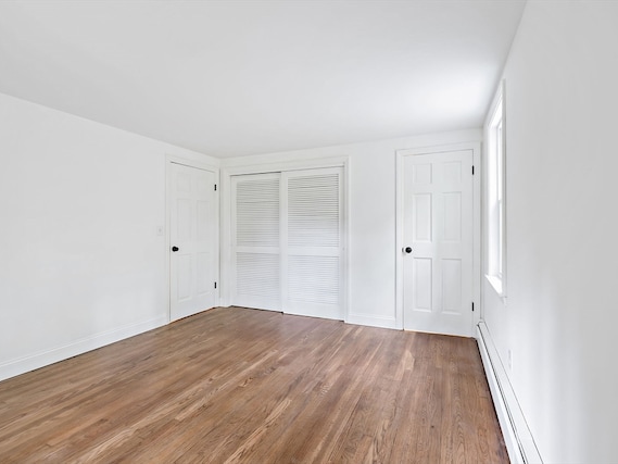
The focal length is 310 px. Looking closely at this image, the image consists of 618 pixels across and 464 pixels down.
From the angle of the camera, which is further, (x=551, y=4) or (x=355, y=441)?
(x=355, y=441)

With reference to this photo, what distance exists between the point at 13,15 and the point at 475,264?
4.07 m

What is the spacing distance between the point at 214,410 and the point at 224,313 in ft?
8.11

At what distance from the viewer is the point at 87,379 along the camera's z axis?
262cm

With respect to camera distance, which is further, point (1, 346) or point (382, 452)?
point (1, 346)

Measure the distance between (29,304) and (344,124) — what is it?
131 inches

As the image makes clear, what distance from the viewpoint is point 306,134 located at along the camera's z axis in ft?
11.7

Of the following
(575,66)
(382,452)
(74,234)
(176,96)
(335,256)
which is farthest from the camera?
(335,256)

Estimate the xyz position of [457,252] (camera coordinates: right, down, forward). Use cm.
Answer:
(170, 24, 346)

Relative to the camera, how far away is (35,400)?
7.63 feet

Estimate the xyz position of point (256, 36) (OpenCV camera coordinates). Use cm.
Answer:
(-30, -112, 178)

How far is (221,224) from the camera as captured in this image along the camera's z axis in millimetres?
4914

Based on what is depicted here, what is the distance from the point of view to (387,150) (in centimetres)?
378

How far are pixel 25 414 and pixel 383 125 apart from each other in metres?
3.75

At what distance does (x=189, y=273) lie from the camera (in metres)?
4.41

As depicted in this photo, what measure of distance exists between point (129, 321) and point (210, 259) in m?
1.40

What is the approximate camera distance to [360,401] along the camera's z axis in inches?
86.4

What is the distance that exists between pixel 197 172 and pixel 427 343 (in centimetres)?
374

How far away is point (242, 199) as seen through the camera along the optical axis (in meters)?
4.83

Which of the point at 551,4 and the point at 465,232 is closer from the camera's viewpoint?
the point at 551,4

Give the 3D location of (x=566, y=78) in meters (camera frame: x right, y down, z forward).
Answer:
(0.87, -0.52, 1.01)

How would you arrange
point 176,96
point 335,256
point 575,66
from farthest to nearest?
point 335,256 > point 176,96 > point 575,66

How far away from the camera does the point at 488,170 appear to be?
2904mm
